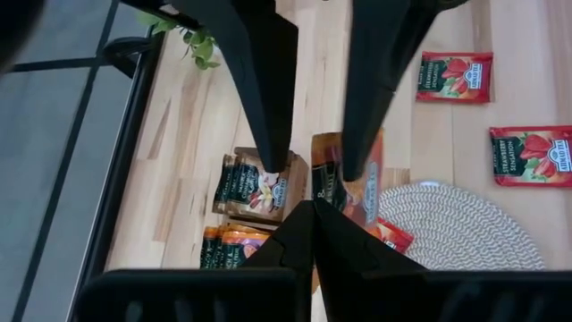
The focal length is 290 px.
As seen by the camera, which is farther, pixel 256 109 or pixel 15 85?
pixel 15 85

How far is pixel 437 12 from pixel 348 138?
0.199 ft

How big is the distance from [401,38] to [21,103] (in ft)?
8.815

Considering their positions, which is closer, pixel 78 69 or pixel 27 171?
pixel 27 171

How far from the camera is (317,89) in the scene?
0.387 meters

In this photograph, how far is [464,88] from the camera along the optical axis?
32.7cm

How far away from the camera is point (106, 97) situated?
5.698 feet

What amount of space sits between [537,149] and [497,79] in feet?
0.292

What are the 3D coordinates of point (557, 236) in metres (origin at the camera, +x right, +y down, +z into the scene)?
(0.253, 0.068, 0.270)

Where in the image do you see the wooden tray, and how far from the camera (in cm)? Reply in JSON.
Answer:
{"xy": [299, 174], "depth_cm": 33.1}

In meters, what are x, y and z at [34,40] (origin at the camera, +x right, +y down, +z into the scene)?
(-1.894, -0.919, 2.144)

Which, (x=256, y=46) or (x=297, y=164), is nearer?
(x=256, y=46)

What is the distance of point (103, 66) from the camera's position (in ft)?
6.006

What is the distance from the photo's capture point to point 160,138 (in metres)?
0.445

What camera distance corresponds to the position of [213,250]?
294 mm

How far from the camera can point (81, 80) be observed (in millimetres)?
1855

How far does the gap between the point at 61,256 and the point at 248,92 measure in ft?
6.303

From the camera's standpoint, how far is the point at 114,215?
426mm
